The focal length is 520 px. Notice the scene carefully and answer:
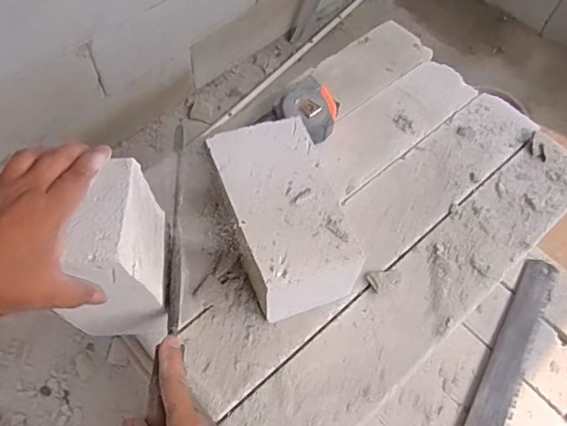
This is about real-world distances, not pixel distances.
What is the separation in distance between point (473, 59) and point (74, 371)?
171.5 cm

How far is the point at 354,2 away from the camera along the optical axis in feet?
6.700

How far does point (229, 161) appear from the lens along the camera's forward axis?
0.559 m

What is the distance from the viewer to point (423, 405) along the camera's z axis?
0.734 m

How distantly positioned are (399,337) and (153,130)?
4.268 feet

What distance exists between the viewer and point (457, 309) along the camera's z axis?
596mm

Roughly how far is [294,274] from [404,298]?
0.168 metres

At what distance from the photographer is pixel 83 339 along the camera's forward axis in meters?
1.373

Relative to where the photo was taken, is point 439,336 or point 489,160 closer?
point 439,336

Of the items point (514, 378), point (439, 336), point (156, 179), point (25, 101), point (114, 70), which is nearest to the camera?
point (439, 336)

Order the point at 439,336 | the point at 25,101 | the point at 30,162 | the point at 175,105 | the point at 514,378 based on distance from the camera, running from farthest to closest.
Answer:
the point at 175,105 > the point at 25,101 > the point at 514,378 > the point at 439,336 > the point at 30,162

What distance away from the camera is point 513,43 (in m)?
1.960

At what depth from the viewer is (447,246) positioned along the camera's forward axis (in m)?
0.633

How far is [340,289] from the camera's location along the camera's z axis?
22.49 inches

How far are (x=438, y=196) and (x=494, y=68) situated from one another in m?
1.475

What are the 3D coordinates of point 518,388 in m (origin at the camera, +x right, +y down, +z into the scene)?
(0.336, 0.252, 0.741)

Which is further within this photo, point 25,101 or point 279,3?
point 279,3

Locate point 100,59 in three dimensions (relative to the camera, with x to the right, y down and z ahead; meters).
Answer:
(-0.487, -0.408, 1.375)

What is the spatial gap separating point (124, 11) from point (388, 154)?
3.100 feet

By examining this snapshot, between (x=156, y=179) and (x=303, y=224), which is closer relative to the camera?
(x=303, y=224)

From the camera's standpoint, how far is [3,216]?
0.364 meters

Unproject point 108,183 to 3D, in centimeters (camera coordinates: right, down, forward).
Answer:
(-14.1, -2.4, 41.6)

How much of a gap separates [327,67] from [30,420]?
43.43 inches
